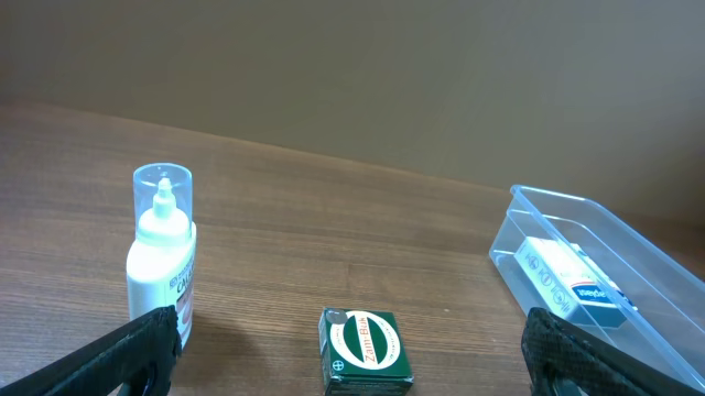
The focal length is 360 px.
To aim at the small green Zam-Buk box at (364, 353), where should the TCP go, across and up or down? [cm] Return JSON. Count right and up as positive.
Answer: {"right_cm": 0.8, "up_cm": -14.3}
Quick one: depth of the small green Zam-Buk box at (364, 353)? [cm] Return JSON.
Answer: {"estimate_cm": 25.9}
